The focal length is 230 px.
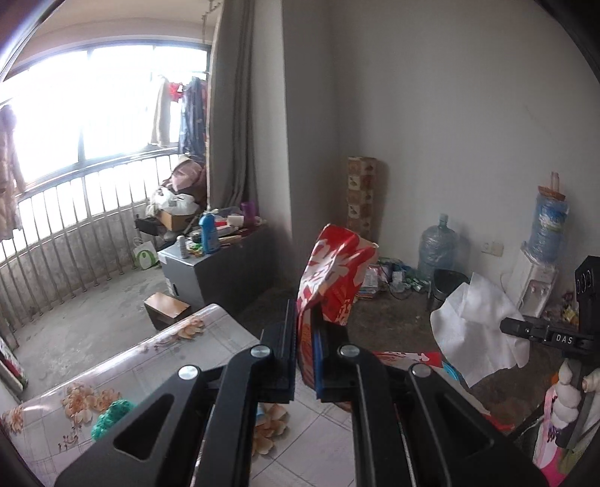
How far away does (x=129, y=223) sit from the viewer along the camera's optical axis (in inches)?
69.18

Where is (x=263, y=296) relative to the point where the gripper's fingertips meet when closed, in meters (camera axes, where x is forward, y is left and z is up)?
(1.257, 0.228, -0.237)

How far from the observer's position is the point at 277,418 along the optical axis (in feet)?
0.901

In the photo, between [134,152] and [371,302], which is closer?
[371,302]

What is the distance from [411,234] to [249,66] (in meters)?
1.627

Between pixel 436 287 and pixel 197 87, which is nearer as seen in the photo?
pixel 436 287

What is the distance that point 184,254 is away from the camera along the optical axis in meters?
1.016

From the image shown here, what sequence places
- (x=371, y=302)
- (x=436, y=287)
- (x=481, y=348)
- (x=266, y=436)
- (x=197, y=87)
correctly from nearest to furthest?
(x=481, y=348) < (x=266, y=436) < (x=436, y=287) < (x=371, y=302) < (x=197, y=87)

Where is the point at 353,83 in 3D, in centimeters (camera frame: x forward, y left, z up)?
(135.0, -39.4, 125.8)

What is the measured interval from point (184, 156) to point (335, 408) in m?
1.751

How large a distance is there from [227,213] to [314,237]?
61.0 centimetres

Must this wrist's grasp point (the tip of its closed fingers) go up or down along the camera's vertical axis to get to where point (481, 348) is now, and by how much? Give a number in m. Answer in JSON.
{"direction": "down", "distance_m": 0.079}

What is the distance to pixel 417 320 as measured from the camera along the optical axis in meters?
1.087

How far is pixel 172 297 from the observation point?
1.165 meters

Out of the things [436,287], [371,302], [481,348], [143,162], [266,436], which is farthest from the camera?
[143,162]

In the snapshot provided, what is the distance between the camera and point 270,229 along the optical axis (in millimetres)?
1463

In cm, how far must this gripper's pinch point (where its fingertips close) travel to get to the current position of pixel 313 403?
26.4

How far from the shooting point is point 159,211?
58.12 inches

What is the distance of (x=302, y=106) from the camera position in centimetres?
121.4

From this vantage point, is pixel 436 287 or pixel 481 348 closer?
pixel 481 348

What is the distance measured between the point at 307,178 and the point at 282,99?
0.523 m

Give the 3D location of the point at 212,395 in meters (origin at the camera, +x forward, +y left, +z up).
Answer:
(0.062, 0.029, -0.047)

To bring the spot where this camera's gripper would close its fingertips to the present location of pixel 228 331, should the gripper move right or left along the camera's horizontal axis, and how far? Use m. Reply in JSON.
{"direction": "left", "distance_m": 0.153}

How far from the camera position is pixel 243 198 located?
4.929 feet

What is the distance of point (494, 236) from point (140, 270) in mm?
2920

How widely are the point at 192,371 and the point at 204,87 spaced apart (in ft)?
7.255

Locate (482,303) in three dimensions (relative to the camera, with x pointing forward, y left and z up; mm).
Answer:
(206, -214, -61)
